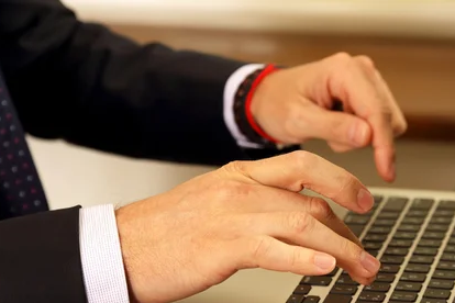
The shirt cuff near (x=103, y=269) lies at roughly 0.749 m from the camera.
